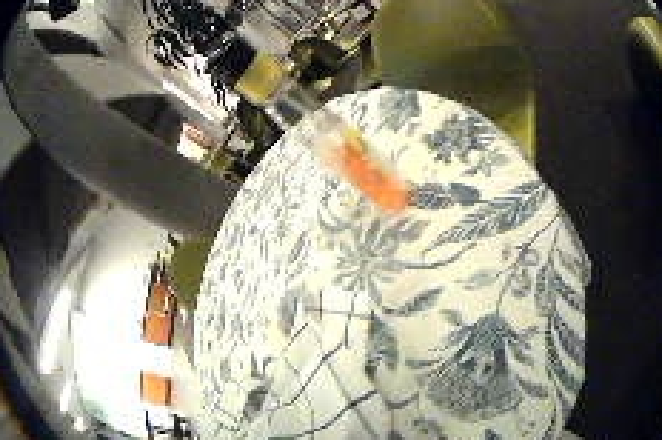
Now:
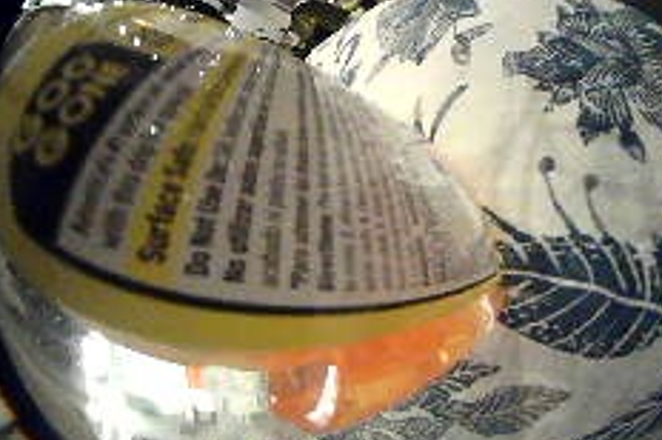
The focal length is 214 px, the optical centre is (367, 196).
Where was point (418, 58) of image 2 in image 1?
[394, 130]
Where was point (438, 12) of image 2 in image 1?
[406, 109]
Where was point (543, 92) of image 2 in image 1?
[429, 148]
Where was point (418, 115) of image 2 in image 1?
[391, 153]
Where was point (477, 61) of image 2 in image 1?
[414, 136]
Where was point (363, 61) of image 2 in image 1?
[369, 123]
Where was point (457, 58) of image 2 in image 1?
[408, 134]
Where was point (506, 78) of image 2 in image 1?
[420, 143]
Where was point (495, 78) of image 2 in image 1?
[417, 143]
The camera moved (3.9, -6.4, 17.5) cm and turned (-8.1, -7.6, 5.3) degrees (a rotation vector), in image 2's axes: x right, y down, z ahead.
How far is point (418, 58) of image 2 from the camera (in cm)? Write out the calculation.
Match in image 1: (394, 130)
Lens distortion: too large to triangulate
Depth ≈ 10.9 cm
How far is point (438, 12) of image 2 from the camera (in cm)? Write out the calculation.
Match in image 1: (406, 109)
Lens distortion: too large to triangulate
Depth ≈ 10.6 cm
